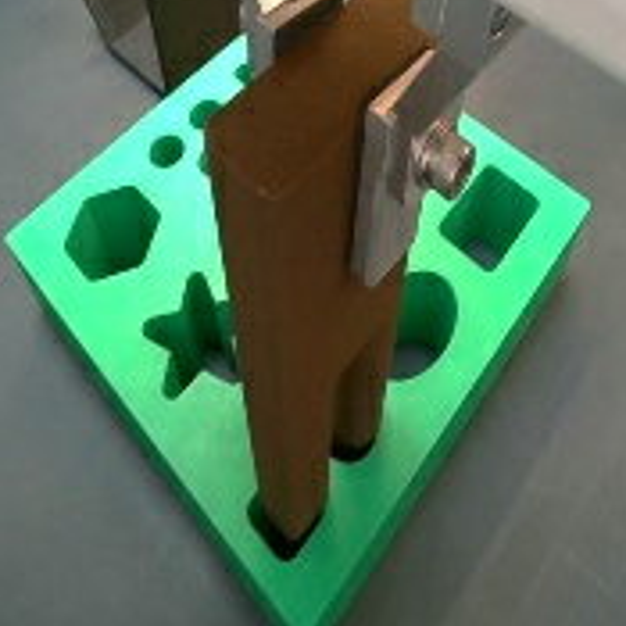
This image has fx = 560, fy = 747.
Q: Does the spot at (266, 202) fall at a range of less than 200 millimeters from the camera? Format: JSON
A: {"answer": true}
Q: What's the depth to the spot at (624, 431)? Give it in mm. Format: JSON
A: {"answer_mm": 308}
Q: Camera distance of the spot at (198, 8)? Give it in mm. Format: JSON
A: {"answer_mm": 408}
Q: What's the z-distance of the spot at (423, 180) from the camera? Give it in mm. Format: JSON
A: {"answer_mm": 121}
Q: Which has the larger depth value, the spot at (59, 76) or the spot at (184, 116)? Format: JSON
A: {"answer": "spot at (59, 76)"}
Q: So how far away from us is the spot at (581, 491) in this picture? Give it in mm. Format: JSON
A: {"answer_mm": 294}
